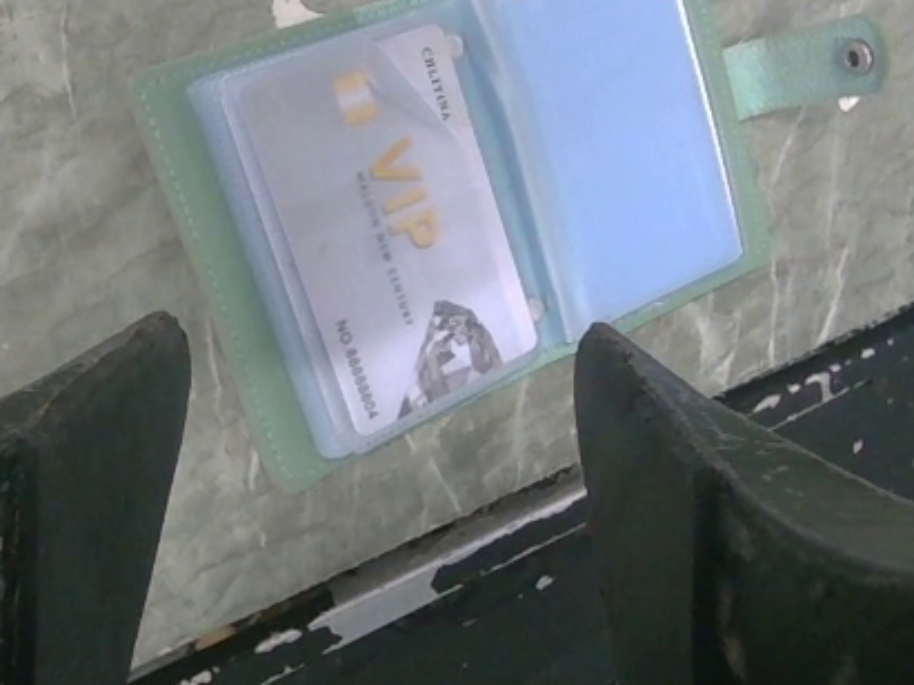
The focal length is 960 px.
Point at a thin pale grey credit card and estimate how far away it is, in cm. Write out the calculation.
Position in the image: (363, 161)
Edges: (334, 45), (446, 397)
Apparent span = sqrt((446 - 334)^2 + (397 - 45)^2) = 369 px
Actual span: about 8.8 cm
Distance from the camera = focal length * actual span / apparent span = 960 * 8.8 / 369 = 22.9 cm
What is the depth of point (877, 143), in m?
0.31
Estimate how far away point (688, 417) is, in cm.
10.2
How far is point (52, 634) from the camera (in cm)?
9.5
